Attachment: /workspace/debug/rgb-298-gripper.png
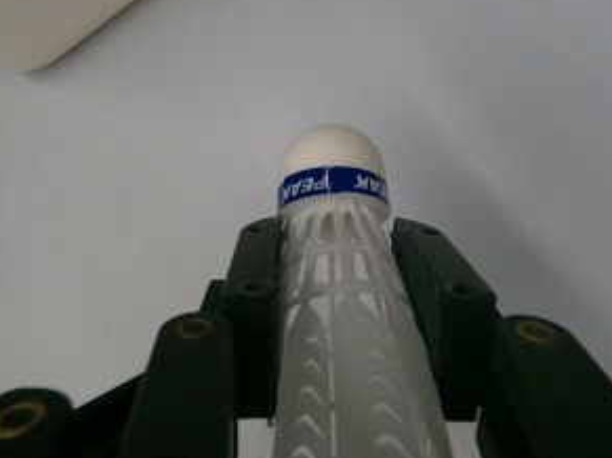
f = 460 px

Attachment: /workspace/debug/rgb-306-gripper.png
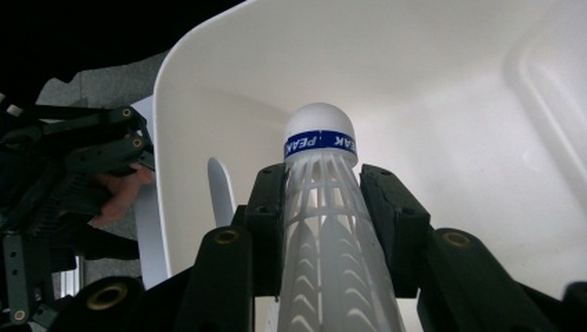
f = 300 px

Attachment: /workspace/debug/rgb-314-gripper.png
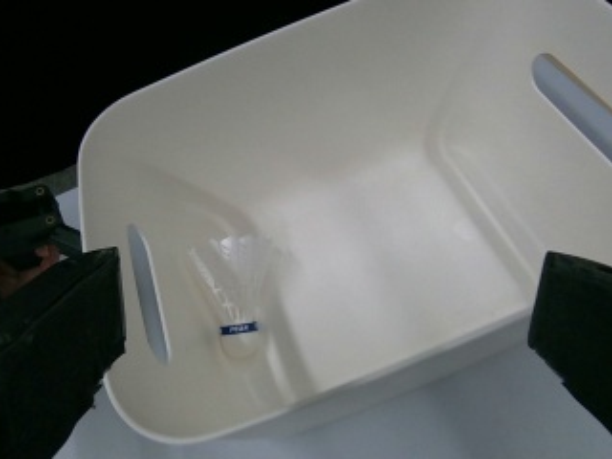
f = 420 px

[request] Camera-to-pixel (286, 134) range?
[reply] Approx. 29.2 cm.
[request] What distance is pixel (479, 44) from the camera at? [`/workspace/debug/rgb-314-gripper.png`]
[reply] Approx. 27.8 cm.
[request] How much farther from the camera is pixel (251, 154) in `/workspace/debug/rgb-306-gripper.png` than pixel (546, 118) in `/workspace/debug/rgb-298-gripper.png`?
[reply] 3.2 cm.
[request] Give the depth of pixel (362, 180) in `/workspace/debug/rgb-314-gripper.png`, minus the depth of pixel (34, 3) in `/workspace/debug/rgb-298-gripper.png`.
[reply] 14.8 cm.
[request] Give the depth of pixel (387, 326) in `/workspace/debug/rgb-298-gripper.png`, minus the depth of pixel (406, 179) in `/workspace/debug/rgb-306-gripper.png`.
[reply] -16.4 cm.
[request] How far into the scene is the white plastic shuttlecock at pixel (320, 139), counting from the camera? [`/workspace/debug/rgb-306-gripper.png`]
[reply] Approx. 10.1 cm.
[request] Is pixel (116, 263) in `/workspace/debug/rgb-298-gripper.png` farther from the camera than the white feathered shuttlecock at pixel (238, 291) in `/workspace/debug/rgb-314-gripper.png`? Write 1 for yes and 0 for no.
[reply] 0
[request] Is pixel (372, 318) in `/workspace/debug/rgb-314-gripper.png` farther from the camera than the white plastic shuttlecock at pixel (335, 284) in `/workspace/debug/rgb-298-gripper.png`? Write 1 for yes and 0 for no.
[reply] 1
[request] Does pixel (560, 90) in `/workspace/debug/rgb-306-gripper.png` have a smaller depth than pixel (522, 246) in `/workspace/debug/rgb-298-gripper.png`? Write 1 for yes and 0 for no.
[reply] 0
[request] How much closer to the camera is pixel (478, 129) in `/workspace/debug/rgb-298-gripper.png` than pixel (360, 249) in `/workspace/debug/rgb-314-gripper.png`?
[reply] 12.9 cm.
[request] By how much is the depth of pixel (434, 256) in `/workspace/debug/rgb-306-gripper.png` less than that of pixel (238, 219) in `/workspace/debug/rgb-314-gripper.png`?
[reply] 27.0 cm.
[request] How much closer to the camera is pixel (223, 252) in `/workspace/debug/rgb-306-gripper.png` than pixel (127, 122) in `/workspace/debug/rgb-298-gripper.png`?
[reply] 15.9 cm.
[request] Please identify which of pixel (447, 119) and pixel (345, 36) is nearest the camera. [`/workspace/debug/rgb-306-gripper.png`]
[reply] Pixel (345, 36).
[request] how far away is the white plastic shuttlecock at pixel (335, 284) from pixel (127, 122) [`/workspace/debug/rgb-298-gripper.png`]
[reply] Approx. 18.0 cm.
